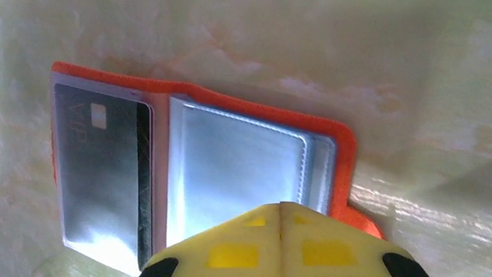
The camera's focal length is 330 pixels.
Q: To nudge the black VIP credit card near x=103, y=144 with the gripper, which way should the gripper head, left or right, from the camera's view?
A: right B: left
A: B
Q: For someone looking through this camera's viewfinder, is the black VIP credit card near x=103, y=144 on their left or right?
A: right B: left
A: B
